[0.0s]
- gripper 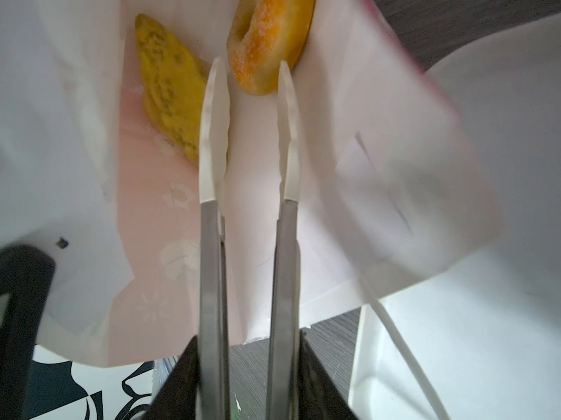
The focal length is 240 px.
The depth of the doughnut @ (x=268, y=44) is 13.3 cm.
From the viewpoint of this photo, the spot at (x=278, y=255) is 9.3 cm away.
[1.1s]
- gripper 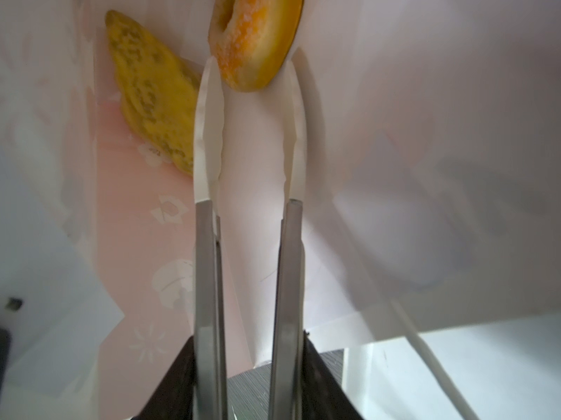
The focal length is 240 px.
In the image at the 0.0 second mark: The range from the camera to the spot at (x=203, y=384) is 6.5 cm.
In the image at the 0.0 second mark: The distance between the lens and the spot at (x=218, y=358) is 7.3 cm.
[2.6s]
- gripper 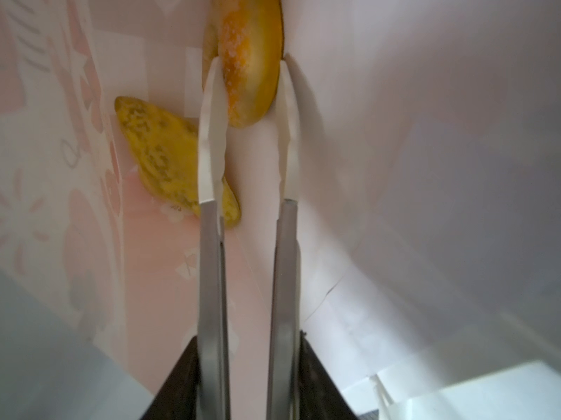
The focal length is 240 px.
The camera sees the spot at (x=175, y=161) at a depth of 19.5 cm.
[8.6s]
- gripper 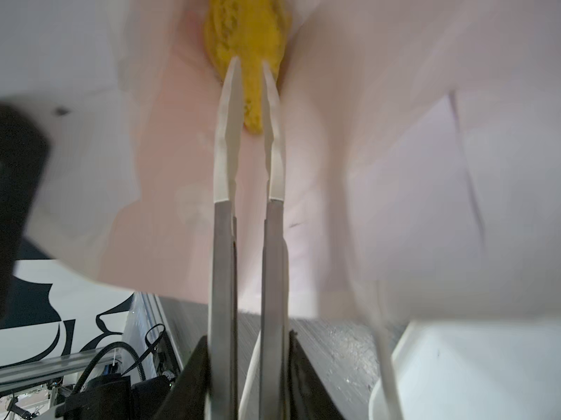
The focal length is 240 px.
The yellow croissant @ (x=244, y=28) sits 16.2 cm from the camera.
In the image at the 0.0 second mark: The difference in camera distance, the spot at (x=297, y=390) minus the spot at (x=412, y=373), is -6.5 cm.
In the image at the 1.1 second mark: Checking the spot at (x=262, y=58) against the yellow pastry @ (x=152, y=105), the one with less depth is the spot at (x=262, y=58).
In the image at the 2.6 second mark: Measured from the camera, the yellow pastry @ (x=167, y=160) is 19.2 cm away.
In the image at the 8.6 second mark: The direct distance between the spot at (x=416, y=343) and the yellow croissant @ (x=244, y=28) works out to 22.5 cm.
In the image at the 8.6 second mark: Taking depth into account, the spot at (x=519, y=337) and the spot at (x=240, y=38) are 22.6 cm apart.
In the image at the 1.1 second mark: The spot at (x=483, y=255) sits 10.4 cm from the camera.
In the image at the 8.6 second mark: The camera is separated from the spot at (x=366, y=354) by 18.6 cm.
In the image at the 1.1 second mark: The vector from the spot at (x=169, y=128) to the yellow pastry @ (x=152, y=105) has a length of 2.0 cm.
